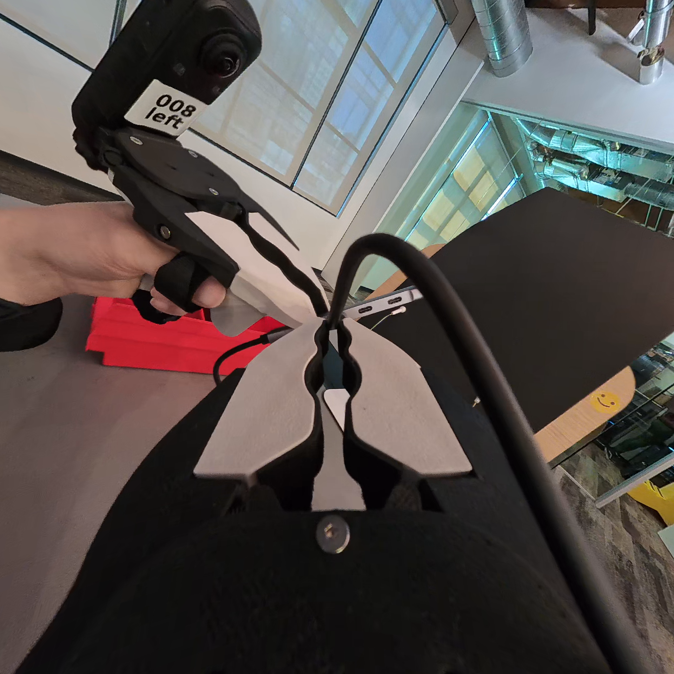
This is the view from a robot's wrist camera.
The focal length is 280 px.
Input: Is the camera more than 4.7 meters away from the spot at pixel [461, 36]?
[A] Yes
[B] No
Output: B
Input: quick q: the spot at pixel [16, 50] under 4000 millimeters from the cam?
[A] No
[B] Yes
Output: B
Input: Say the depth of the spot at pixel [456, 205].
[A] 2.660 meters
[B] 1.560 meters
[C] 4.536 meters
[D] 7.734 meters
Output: C
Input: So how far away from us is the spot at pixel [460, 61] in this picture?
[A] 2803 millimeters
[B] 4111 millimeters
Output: A
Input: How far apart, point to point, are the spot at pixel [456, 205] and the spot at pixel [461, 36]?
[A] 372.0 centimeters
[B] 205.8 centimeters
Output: B
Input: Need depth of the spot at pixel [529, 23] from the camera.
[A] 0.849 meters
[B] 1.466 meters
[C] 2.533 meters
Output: C
